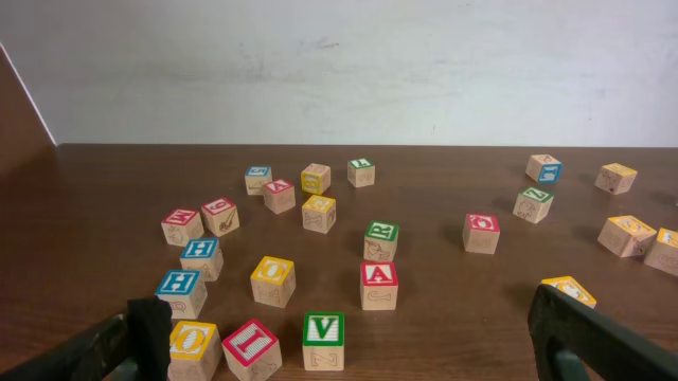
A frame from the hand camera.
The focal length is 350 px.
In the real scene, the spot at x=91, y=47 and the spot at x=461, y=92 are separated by 61.3 cm, point to point.
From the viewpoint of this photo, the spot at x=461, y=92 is 57.3 cm away.
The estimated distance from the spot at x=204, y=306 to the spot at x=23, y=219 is 30.9 cm.
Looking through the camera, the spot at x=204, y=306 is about 31.1 cm away.
